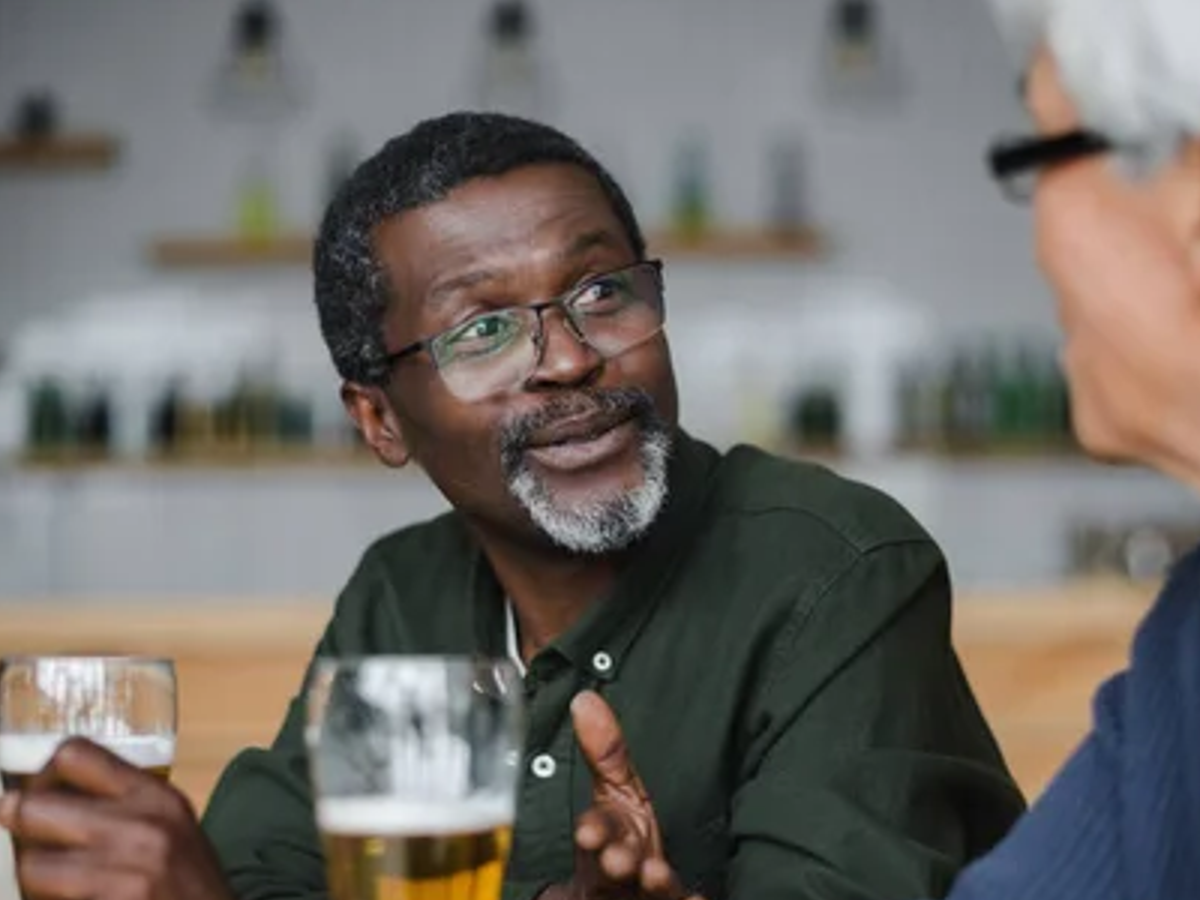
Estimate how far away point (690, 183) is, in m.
5.691
